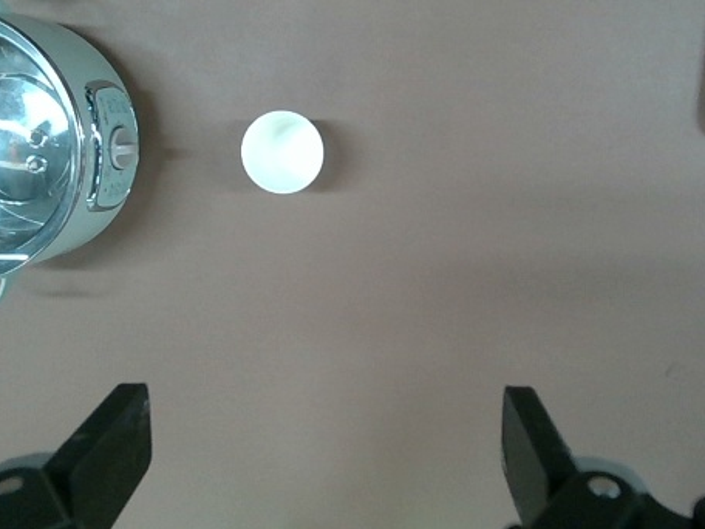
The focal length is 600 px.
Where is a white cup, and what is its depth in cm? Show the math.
Position in the image: (282, 143)
Edges: (282, 110), (282, 194)
Size in pixels = 194 − 110 = 84 px
Real size ≈ 7.8 cm
Depth = focal length × real size / size in pixels = 600 × 7.8 / 84 = 55.7 cm
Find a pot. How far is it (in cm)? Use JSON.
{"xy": [3, 130], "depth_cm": 58.7}
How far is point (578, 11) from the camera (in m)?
0.613
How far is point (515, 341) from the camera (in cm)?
66.0
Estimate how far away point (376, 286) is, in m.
0.657
